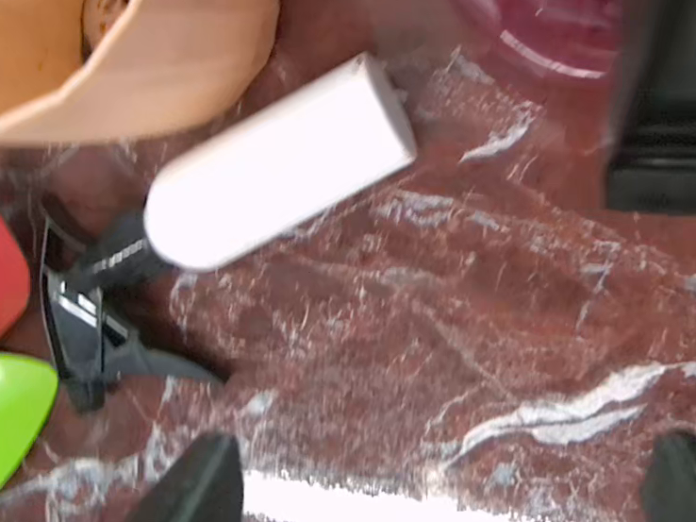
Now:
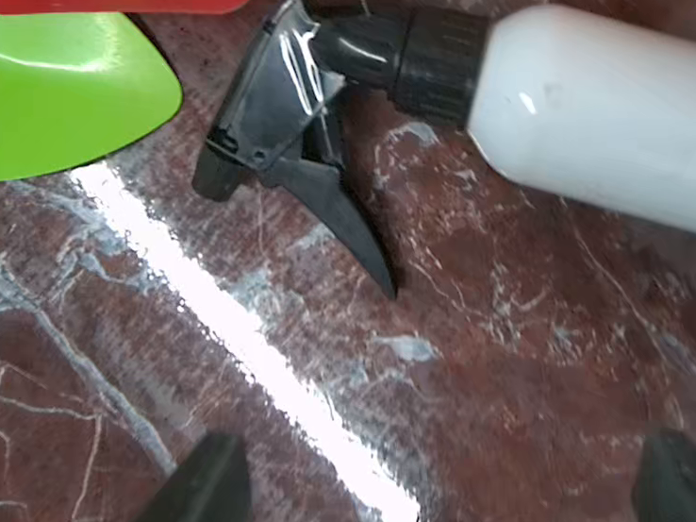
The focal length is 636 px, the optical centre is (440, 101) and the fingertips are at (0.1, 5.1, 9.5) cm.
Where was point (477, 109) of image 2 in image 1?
[159, 249]
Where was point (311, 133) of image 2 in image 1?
[107, 332]
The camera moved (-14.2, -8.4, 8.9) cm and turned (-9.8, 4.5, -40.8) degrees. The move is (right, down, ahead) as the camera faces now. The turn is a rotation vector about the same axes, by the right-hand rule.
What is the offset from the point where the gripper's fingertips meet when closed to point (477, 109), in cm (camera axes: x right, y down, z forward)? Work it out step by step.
In image 1: (159, 249)
Lens distortion: small
With the camera's turn undone = (159, 249) rotated by (9.8, -4.5, 40.8) degrees = (108, -94)
Shift in x = 108 - 477 = -369 px
Pixels from centre = 108 - 440 = -332 px
Depth = (focal length * move right - pixels from centre * move ahead) / shift = (636 * (-14.2) - (-332) * 8.9) / (-369) = (-9031.2 - (-2954.8)) / (-369) = -6076.4 / (-369) = 16.5 cm
Right of the camera = (x - centre x) * depth / focal length = (477 - 440) * 16.5 / 636 = 1.0 cm
Down from the camera = (y - centre y) * depth / focal length = (109 - 101) * 16.5 / 636 = 0.2 cm
Offset = (right, down, depth) - fingertips = (1.0, 0.2, 16.5) - (0.1, 5.1, 9.5) = (0.9, -4.9, 7.0) cm
Between the fingers? no
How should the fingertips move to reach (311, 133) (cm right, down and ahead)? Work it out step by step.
In image 1: (107, 332)
Lens distortion: small
With the camera's turn undone = (107, 332) rotated by (9.8, -4.5, 40.8) degrees = (12, -64)
Shift in x = 12 - 311 = -299 px
Pixels from centre = 12 - 440 = -428 px
Depth = (focal length * move right - pixels from centre * move ahead) / shift = (636 * (-14.2) - (-428) * 8.9) / (-299) = (-9031.2 - (-3809.2)) / (-299) = -5222 / (-299) = 17.5 cm
Right of the camera = (x - centre x) * depth / focal length = (311 - 440) * 17.5 / 636 = -3.5 cm
Down from the camera = (y - centre y) * depth / focal length = (133 - 101) * 17.5 / 636 = 0.9 cm
Offset = (right, down, depth) - fingertips = (-3.5, 0.9, 17.5) - (0.1, 5.1, 9.5) = (-3.6, -4.2, 8.0) cm
Between the fingers? no
